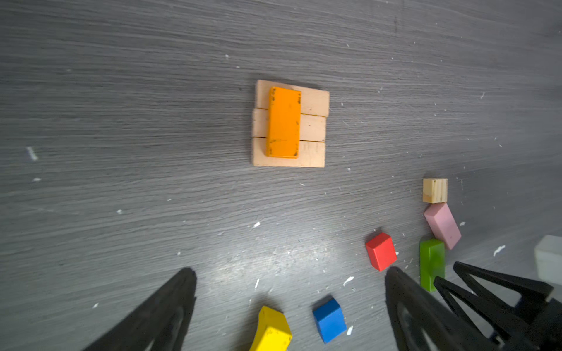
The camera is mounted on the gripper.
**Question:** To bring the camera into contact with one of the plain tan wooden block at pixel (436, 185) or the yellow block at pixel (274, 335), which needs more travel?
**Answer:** the plain tan wooden block

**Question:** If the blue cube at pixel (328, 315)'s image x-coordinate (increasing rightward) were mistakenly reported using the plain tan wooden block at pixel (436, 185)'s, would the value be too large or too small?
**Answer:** too large

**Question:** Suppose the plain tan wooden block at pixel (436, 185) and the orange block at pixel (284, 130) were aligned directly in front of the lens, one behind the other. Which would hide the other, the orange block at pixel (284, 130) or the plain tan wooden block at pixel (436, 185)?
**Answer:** the orange block

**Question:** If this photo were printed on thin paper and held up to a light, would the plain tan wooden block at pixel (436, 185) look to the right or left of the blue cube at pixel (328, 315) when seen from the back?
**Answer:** left

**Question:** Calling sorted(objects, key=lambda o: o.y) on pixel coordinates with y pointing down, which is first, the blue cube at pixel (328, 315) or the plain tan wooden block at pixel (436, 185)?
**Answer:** the plain tan wooden block

